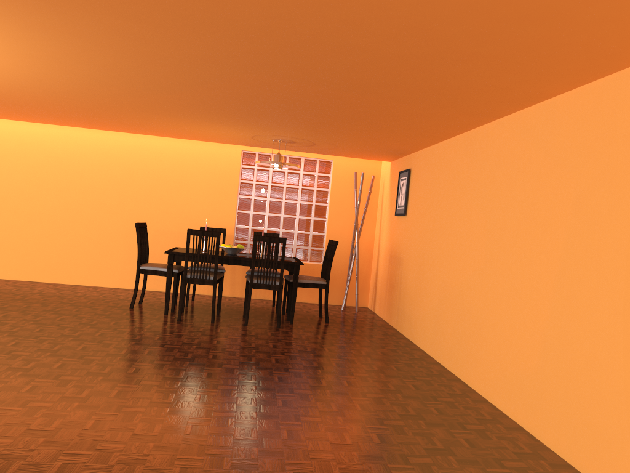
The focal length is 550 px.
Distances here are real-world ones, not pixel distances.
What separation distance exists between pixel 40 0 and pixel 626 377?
271cm

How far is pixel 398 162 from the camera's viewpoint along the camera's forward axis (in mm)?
5790

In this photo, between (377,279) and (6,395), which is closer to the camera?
(6,395)

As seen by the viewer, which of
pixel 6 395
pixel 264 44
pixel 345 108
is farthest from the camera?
pixel 345 108

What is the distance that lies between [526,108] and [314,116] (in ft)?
4.80

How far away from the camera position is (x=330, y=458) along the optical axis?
2230 millimetres

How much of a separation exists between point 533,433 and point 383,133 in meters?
2.50

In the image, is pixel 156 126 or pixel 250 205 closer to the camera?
pixel 156 126

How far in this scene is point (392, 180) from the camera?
5.98m

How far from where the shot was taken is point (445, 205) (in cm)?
425

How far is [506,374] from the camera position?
9.99 ft

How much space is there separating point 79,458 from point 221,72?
1.98 meters

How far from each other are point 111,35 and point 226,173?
3.85 metres

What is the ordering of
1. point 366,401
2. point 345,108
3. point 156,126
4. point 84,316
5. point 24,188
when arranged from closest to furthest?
1. point 366,401
2. point 345,108
3. point 84,316
4. point 156,126
5. point 24,188

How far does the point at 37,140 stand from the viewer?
608cm

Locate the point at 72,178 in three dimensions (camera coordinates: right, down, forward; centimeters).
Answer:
(-272, -65, 614)

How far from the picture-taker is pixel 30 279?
612cm

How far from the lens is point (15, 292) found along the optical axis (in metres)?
5.35

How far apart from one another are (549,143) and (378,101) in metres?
1.01

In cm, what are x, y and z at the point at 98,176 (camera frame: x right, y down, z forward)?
(-245, -68, 617)

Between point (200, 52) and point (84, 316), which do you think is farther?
point (84, 316)

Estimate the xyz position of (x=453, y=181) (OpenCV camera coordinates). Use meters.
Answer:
(1.05, -0.41, 4.14)

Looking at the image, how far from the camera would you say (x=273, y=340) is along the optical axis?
4.31 meters
